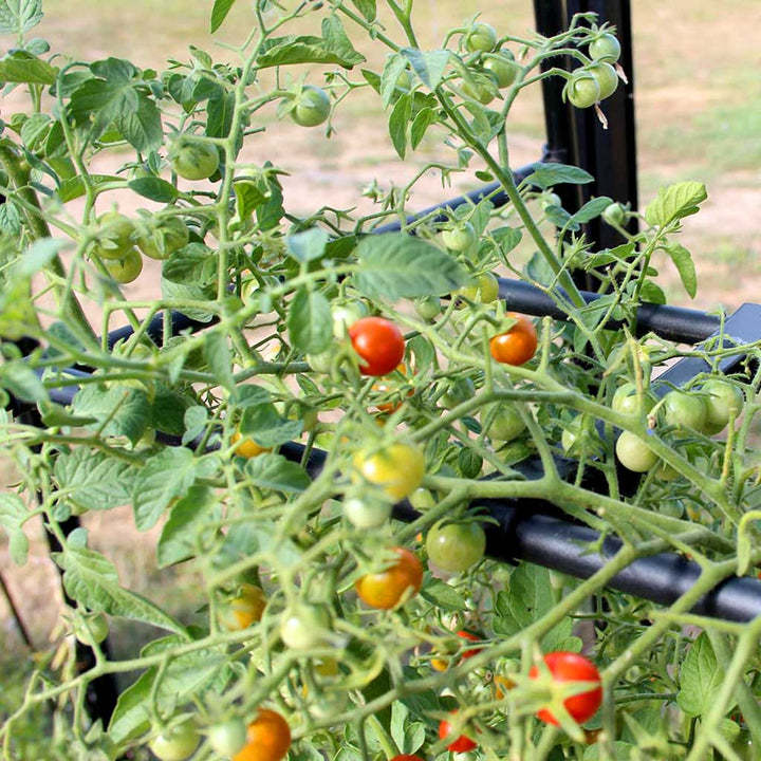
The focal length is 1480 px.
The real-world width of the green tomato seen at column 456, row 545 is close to one inch.
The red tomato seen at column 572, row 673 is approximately one inch in width.
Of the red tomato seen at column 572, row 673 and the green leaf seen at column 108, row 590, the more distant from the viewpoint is the green leaf.
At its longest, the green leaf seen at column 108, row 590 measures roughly two inches.
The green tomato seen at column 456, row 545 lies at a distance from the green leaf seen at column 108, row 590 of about five inches.
